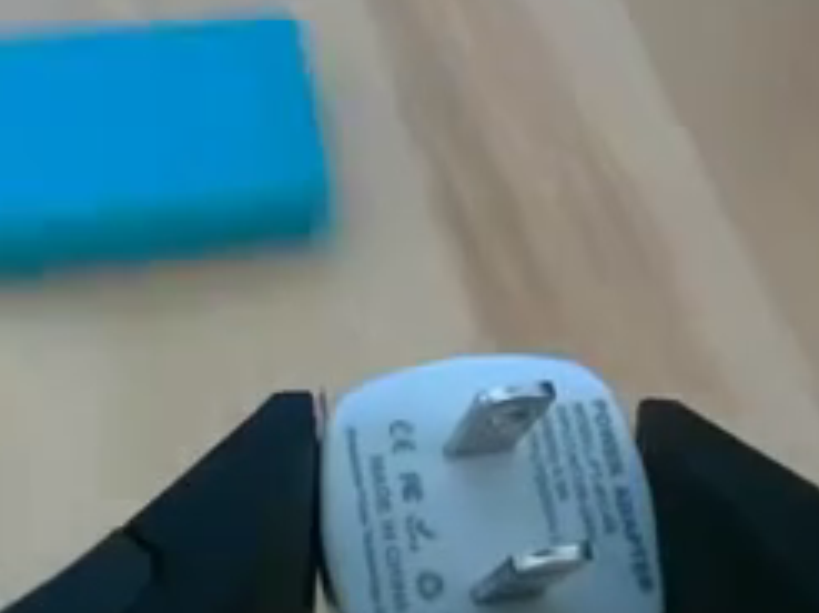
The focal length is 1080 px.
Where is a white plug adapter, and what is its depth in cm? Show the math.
Location: (484, 494)
Endpoints: (323, 548), (650, 509)
Size in pixels = sqrt((650 - 323)^2 + (548 - 509)^2) = 329 px
True size ≈ 2.8 cm
Depth = focal length * true size / size in pixels = 1080 * 2.8 / 329 = 9.2 cm
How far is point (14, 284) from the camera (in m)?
0.163
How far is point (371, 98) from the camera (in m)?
0.186
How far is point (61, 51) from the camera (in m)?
0.166
